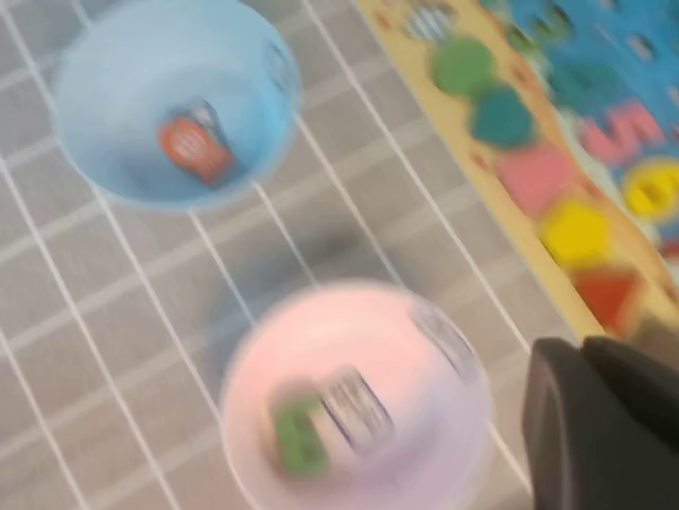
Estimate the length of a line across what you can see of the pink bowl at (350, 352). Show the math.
True span: about 12.6 cm
Edge pixels: (222, 395), (490, 395)
Apparent span = 490 - 222 = 268 px
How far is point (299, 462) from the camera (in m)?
0.319
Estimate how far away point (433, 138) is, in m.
0.365
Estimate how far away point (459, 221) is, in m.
0.360
